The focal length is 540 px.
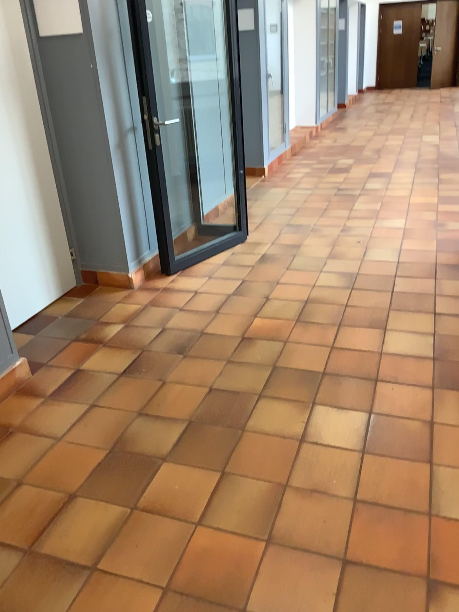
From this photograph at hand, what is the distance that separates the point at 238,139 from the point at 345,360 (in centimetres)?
230

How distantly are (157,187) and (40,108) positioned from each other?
86 centimetres

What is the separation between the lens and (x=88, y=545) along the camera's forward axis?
182 cm

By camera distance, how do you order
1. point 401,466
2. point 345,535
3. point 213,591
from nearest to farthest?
point 213,591 < point 345,535 < point 401,466

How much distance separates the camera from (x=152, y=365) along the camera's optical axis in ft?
9.34

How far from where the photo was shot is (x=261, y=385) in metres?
2.62

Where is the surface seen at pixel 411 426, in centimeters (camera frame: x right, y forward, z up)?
(76, 227, -50)

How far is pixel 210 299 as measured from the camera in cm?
354

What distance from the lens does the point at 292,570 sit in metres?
1.69

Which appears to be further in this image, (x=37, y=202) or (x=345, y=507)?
(x=37, y=202)

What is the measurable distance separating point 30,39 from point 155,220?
4.30 ft

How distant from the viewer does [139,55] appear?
11.5ft

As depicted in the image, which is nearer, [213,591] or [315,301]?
[213,591]

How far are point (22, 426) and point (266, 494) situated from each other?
1162mm

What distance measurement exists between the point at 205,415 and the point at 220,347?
2.04 ft

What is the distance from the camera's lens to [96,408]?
252cm

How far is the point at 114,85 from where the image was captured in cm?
336

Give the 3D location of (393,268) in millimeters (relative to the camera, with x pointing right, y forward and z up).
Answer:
(1156, 3785, 263)

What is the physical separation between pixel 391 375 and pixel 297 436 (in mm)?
659

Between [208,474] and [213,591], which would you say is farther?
[208,474]

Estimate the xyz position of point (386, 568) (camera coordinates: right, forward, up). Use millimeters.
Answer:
(482, 1681, -807)

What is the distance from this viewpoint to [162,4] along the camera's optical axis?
148 inches

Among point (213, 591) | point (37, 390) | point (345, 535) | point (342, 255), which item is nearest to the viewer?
point (213, 591)
